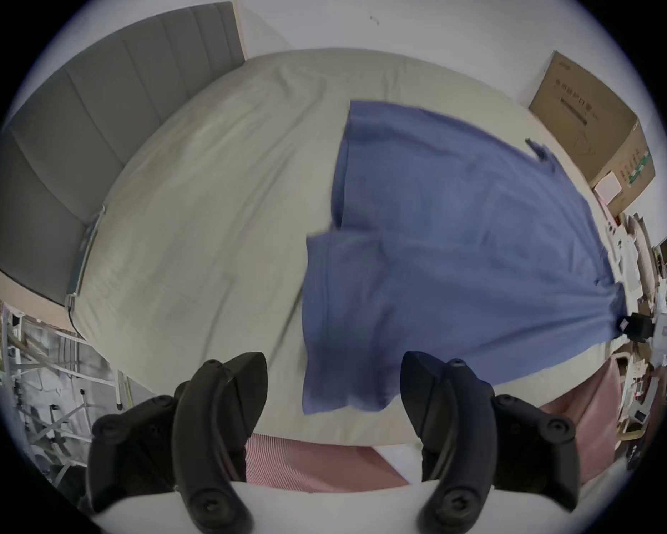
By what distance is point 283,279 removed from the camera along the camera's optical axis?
0.150 meters

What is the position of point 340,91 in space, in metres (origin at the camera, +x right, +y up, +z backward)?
(0.013, 0.323, -0.283)

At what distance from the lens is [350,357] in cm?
12.7

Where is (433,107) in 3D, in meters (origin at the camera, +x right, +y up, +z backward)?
(0.188, 0.302, -0.275)

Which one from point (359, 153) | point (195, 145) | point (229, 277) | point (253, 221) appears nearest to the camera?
point (229, 277)

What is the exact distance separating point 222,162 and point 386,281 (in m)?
0.235

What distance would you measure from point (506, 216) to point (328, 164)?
217 millimetres

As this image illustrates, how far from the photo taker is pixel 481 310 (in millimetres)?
137

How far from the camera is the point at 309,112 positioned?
0.247m

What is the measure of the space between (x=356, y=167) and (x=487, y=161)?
0.215 meters

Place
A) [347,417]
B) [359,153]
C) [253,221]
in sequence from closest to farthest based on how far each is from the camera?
[347,417] < [253,221] < [359,153]

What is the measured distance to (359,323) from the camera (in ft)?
0.443

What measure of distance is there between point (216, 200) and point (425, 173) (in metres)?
0.229

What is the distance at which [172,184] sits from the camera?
200mm

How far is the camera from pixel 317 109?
252mm

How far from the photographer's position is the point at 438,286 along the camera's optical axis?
0.473ft

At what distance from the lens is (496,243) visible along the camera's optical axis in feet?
0.531

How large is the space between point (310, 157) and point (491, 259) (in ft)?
0.699

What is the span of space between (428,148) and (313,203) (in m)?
0.176

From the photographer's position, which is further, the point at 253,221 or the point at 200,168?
the point at 200,168

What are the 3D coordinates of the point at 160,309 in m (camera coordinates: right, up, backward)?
(-0.157, -0.038, -0.138)

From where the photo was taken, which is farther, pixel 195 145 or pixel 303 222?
pixel 195 145

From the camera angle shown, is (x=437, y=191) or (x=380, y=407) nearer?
(x=380, y=407)
